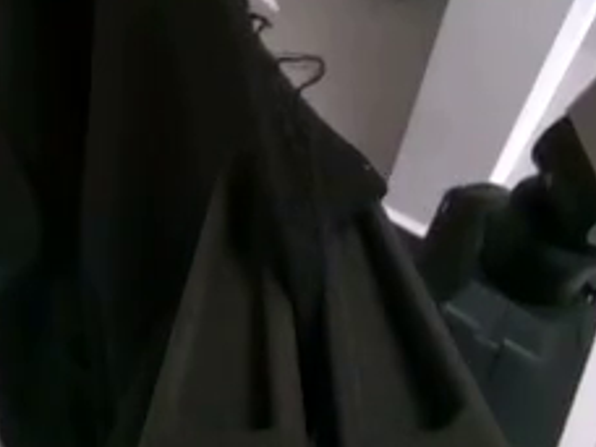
- What's the camera's distance to the surface at <375, 58>? [centimeters]
- 156.3 centimeters
- Looking at this photo, what's the depth of the surface at <492, 241>? [centimeters]
- 68.6 centimeters
- I'm trying to figure out if the surface at <348, 6> or the surface at <432, 111> is closer to the camera. Which?
- the surface at <432, 111>
